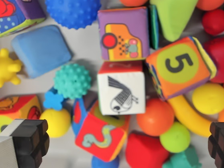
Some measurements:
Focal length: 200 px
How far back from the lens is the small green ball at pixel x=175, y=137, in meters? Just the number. 0.388
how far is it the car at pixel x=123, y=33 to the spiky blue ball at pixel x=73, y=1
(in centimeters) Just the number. 8.5
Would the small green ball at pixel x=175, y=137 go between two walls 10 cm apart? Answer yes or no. yes
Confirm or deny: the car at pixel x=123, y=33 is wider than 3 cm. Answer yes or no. yes
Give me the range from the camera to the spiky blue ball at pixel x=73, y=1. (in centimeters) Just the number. 29.4
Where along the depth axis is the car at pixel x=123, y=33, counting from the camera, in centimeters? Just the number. 30.5
